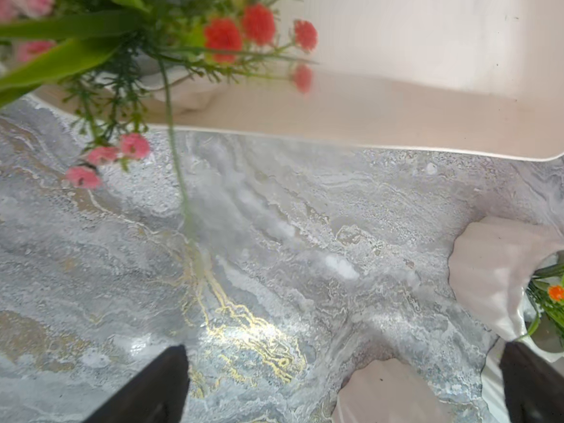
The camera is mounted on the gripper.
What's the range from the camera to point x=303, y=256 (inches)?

10.7 inches.

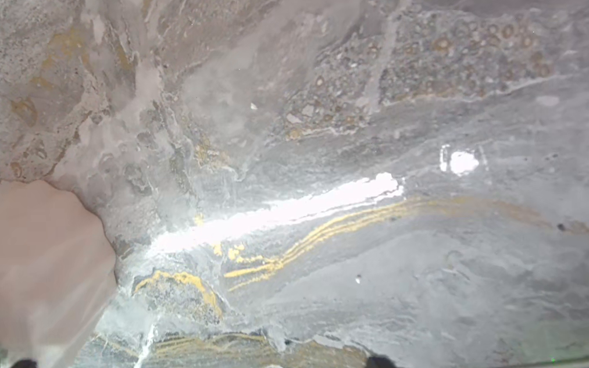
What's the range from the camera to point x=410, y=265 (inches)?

7.8 inches.

